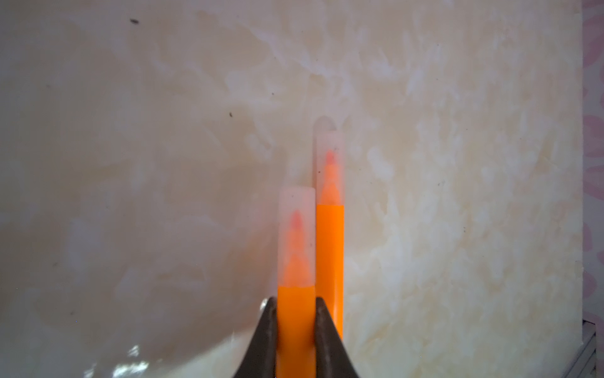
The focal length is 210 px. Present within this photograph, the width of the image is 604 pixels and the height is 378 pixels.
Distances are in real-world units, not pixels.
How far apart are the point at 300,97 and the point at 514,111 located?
0.234 m

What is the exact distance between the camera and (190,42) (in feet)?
0.299

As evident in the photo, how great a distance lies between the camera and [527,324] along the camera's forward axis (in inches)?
9.39

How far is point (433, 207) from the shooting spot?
163mm

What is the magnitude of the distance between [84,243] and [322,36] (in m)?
0.142

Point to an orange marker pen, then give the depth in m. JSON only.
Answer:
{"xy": [296, 327], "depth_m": 0.075}

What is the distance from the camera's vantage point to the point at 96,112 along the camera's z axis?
80 mm

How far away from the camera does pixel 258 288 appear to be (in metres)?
0.109

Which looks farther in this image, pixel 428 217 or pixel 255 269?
pixel 428 217

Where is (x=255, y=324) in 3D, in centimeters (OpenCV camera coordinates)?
(-2.0, 6.5, 10.9)

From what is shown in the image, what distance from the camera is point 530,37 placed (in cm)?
21.3

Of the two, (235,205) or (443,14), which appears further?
(443,14)

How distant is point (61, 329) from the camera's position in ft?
0.257

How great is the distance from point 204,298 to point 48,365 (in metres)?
0.054

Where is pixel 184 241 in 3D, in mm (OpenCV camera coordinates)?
(-48, 22, 94)

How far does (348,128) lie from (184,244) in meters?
0.104

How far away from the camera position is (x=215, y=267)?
10.0 centimetres

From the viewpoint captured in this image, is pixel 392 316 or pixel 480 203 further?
pixel 480 203

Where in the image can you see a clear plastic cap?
(296, 209)
